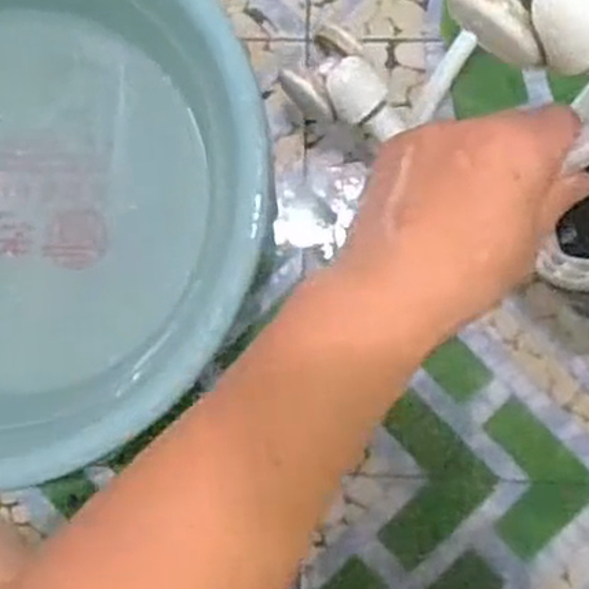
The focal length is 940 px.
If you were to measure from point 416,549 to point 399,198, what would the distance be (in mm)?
351

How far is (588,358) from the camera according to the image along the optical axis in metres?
0.647

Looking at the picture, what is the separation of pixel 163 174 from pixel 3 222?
11.6 centimetres

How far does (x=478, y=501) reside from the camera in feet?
2.128

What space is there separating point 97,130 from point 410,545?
0.351m

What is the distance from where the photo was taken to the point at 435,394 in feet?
2.145

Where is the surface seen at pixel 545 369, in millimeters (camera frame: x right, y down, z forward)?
(165, 48, 650)

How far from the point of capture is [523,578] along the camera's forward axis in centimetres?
64.7

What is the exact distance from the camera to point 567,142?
38.2 cm

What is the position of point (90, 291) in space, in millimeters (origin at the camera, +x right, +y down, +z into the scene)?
(-140, -3, 640)

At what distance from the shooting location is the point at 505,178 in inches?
13.79

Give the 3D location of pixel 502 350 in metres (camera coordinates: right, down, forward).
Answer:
(0.138, 0.036, 0.653)

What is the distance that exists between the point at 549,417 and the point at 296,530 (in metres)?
0.380

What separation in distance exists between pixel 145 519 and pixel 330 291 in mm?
100

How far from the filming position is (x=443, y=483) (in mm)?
649

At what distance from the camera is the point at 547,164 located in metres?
0.369

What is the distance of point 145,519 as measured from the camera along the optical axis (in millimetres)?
304
